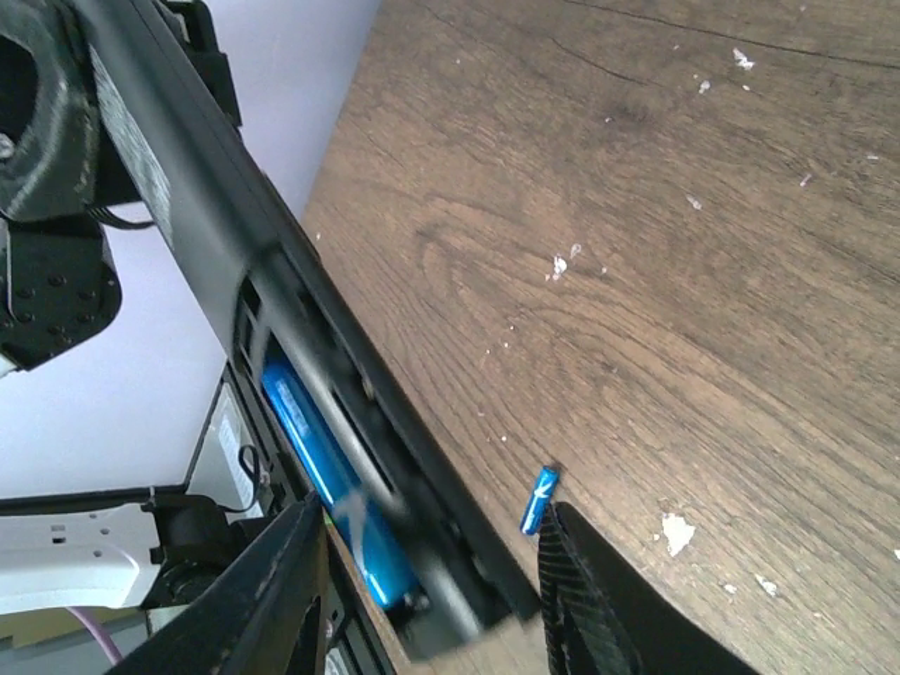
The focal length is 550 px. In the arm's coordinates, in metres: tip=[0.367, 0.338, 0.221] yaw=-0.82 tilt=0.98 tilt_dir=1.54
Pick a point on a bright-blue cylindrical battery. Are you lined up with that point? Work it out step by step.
Bright-blue cylindrical battery: pixel (383, 563)
Going straight down, the gripper lands at: (803, 481)
Offset right in the picture ≈ 0.009 m, after correcting for the viewing angle (in raw pixels, the point is left of the landing spot)
Offset up in the picture ≈ 0.000 m
Picture right, in the arm's axes = (cos(yaw), sin(yaw)) = (cos(-0.82), sin(-0.82)) = (0.682, -0.731)
Picture up, in the arm's axes = (-sin(yaw), cos(yaw)) = (0.731, 0.682)
Move = offset right · picture right + offset up · picture up = 0.009 · (0.682, -0.731) + 0.000 · (0.731, 0.682) = (0.006, -0.007) m
New position = tip + move = (0.367, 0.338) + (0.006, -0.007) = (0.373, 0.331) m
Length of the move = √(0.006² + (-0.007)²) = 0.009 m
Lined up (within 0.02 m)? 0.009 < 0.02, so yes
